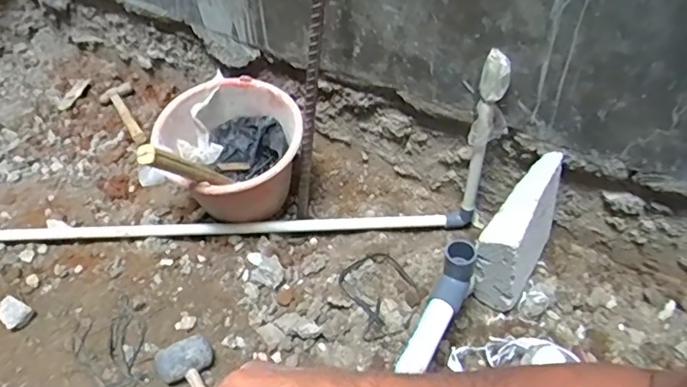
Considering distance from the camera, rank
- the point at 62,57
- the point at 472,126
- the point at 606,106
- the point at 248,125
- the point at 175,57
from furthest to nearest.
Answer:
the point at 62,57, the point at 175,57, the point at 248,125, the point at 472,126, the point at 606,106

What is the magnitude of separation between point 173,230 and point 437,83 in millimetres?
616

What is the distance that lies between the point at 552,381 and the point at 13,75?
1644 millimetres

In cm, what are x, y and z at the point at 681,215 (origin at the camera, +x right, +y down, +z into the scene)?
(57.7, 3.8, 88.7)

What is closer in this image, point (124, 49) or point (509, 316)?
point (509, 316)

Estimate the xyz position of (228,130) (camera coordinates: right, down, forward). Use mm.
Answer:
(-245, -134, 1111)

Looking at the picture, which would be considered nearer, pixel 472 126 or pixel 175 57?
pixel 472 126

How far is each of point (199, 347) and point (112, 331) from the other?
0.19 metres

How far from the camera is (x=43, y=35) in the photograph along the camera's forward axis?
1.59 meters

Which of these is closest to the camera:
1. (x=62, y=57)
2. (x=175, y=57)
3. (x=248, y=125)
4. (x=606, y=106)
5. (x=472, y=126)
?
(x=606, y=106)

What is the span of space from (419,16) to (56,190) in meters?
0.92

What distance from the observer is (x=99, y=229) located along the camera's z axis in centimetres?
109.9

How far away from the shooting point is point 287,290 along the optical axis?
38.95 inches

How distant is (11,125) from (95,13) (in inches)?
14.47

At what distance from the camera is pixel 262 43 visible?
110.5cm

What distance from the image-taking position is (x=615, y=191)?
916 mm

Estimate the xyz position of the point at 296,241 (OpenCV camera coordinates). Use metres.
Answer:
(-0.101, 0.102, 1.115)

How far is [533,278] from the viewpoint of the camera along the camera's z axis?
103.3cm

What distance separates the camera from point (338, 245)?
109.7 cm

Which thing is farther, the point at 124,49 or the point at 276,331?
the point at 124,49

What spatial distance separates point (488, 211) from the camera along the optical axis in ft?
3.60

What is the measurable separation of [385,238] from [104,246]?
0.59m

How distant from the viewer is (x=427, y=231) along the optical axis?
109.9 centimetres
